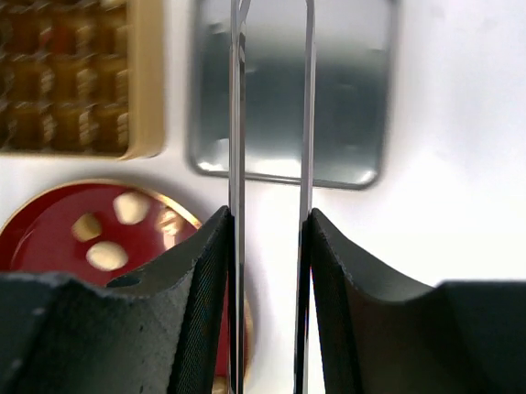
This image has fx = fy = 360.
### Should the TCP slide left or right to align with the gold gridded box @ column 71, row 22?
left

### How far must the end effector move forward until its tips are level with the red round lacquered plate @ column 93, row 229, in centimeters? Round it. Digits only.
11

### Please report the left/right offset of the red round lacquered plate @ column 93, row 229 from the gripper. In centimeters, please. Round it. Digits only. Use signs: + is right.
-19

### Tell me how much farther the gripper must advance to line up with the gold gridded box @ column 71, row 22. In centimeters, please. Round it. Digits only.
24

